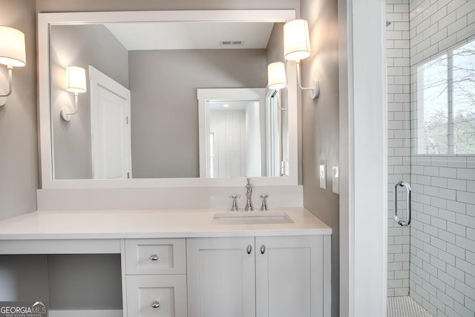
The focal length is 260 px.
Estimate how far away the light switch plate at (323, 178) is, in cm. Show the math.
Opposite edges: (322, 164), (322, 188)
Physical size ≈ 13.5 cm
Size in the image = 188 - 164 = 24 px
Distance = focal length × physical size / size in the image = 260 × 13.5 / 24 = 146.2 cm
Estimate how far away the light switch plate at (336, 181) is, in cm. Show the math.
Opposite edges: (335, 166), (335, 193)
Physical size ≈ 13.2 cm
Size in the image = 193 - 166 = 27 px
Distance = focal length × physical size / size in the image = 260 × 13.2 / 27 = 127.1 cm
